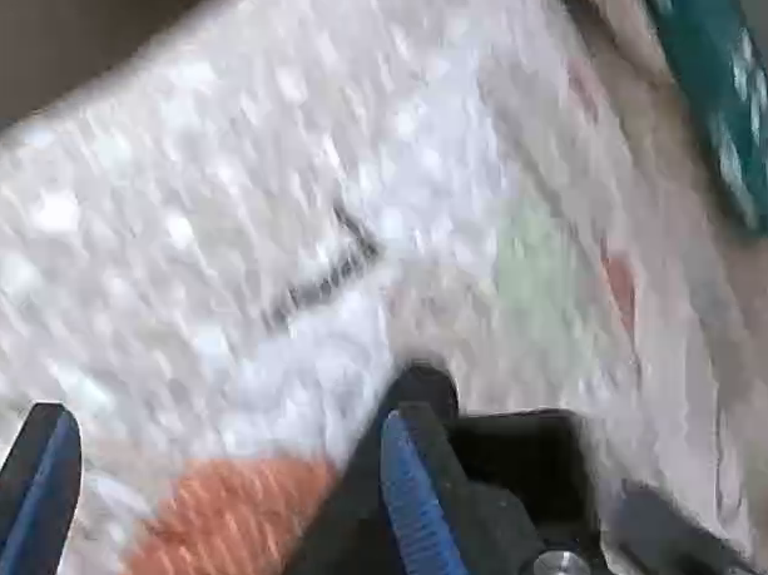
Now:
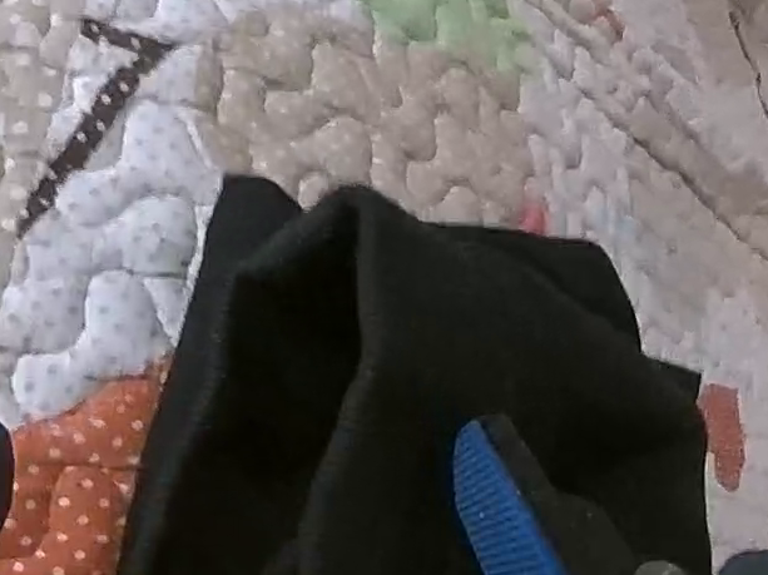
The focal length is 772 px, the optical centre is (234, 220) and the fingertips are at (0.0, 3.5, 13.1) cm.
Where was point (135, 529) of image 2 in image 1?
[276, 571]
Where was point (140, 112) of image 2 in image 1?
[356, 287]
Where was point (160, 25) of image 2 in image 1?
[382, 235]
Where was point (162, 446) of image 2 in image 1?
[318, 523]
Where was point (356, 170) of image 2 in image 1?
[460, 396]
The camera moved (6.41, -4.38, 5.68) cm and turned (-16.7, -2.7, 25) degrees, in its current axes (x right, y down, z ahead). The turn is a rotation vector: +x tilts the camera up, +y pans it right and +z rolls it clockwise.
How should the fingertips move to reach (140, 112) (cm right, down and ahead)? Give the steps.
Same point in image 1: (356, 287)
Lens distortion: small
With the camera's turn undone = (356, 287) rotated by (16.7, 2.7, -25) degrees = (364, -3)
Disparity in x = 364 − 140 = 224 px
Pixels from centre = 364 − 234 = 130 px
Depth = (focal length × move right − pixels from centre × move ahead) ÷ disparity = (772 × 6.41 − 130 × 5.68) ÷ 224 = (4948.52 − 738.4) ÷ 224 = 4210.12 ÷ 224 = 18.8 cm
Right of the camera = (x − centre x) × depth ÷ focal length = (140 − 234) × 18.8 ÷ 772 = -2.3 cm
Down from the camera = (y − centre y) × depth ÷ focal length = (112 − 220) × 18.8 ÷ 772 = -2.6 cm
From the fingertips = (right, down, depth) − fingertips = (-2.3, -2.6, 18.8) − (0.0, 3.5, 13.1) = (-2.3, -6.1, 5.7) cm
Would the fingertips close on that exact spot? no
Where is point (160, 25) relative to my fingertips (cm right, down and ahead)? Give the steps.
Same point in image 1: (382, 235)
Lens distortion: small
With the camera's turn undone = (382, 235) rotated by (16.7, 2.7, -25) degrees = (369, -67)
Disparity in x = 369 − 160 = 209 px
Pixels from centre = 369 − 234 = 135 px
Depth = (focal length × move right − pixels from centre × move ahead) ÷ disparity = (772 × 6.41 − 135 × 5.68) ÷ 209 = (4948.52 − 766.8) ÷ 209 = 4181.72 ÷ 209 = 20.0 cm
Right of the camera ≈ -2.0 cm
Down from the camera ≈ -5.2 cm
From the fingertips = (right, down, depth) − fingertips = (-2.0, -5.2, 20.0) − (0.0, 3.5, 13.1) = (-2.0, -8.7, 6.9) cm
Would the fingertips close on that exact spot? no
